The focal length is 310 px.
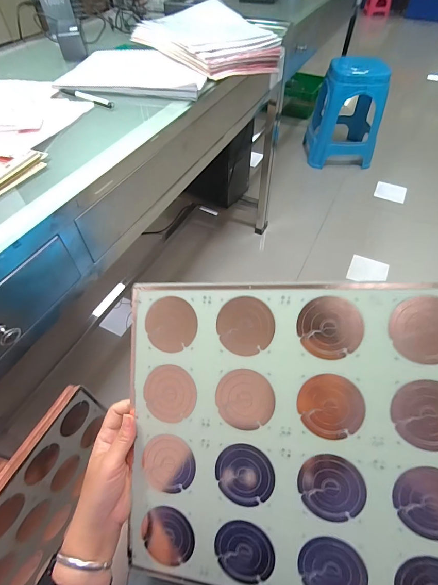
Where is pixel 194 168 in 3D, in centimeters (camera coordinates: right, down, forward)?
(-5.4, -27.1, 66.7)

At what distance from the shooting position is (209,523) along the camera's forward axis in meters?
0.34

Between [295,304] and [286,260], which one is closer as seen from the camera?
[295,304]

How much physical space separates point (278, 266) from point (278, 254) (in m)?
0.06

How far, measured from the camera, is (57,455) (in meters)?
0.53

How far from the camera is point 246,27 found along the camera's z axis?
703mm

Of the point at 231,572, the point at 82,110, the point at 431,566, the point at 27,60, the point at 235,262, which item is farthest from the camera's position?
the point at 235,262

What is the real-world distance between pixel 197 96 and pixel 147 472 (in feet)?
1.99

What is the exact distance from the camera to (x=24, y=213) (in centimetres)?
36.6

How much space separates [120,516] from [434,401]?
34.7 cm

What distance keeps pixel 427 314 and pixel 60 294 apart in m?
0.46

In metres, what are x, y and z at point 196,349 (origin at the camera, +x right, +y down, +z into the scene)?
(-0.026, 0.065, 0.349)

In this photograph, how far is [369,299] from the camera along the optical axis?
0.31 meters

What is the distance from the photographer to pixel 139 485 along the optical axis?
0.35 m

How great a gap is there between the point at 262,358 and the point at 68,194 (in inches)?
12.80

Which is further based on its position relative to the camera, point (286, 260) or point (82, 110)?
point (286, 260)

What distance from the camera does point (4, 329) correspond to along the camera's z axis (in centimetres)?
36.9

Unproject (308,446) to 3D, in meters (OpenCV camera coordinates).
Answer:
(0.092, 0.158, 0.312)

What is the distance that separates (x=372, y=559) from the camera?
0.29 m

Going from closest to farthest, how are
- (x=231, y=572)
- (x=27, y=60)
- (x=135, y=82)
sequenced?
(x=231, y=572), (x=135, y=82), (x=27, y=60)

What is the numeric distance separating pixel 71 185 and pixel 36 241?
0.298 feet

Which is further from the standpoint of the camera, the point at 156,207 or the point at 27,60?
the point at 27,60

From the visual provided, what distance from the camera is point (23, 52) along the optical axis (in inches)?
31.73
